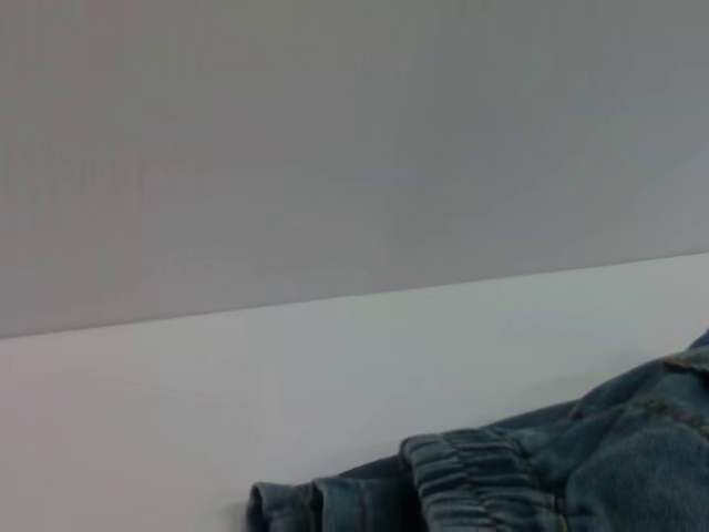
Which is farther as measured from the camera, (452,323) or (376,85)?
(452,323)

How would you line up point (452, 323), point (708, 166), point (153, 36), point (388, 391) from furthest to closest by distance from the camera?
point (708, 166), point (452, 323), point (388, 391), point (153, 36)

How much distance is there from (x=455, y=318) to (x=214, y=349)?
14.3 cm

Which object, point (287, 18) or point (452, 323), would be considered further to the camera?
point (452, 323)

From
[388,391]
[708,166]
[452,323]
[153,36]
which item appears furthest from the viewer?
[708,166]

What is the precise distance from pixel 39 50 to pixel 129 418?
157 millimetres

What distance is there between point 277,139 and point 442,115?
0.092 metres

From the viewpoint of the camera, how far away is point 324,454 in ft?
0.953

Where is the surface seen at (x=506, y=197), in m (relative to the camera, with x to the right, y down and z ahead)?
(0.097, -0.043, 0.410)

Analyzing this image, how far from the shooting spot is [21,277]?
1.047 feet

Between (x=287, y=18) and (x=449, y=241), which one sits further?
(x=449, y=241)

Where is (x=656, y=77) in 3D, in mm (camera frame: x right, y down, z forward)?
(183, -114, 404)

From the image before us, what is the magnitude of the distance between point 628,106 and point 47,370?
0.353 metres

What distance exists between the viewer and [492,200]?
407 millimetres

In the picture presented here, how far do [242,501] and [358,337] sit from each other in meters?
0.128

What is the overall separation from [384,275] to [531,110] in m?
0.126

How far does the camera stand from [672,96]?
0.418 metres

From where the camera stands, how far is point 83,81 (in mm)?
282

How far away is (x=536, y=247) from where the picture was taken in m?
0.446

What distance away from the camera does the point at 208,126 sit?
0.313 m

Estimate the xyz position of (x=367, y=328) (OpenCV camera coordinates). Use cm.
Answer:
(1.1, 3.4, 37.9)

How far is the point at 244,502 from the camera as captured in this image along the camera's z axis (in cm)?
26.4

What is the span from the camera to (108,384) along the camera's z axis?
31.5cm
